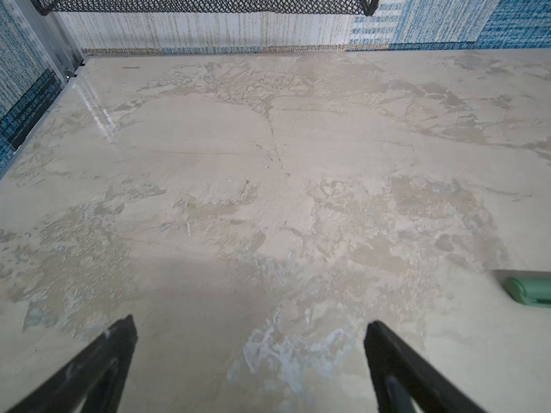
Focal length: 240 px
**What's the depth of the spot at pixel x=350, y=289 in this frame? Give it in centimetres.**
About 17.2 centimetres from the camera.

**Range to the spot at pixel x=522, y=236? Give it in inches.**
Its depth is about 8.1 inches.

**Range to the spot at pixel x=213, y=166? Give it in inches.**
8.7 inches or so.

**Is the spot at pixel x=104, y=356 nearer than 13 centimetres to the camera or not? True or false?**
True

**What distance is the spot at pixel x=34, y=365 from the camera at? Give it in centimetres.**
I'd estimate 13.1 centimetres.

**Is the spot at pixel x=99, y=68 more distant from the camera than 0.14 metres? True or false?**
True

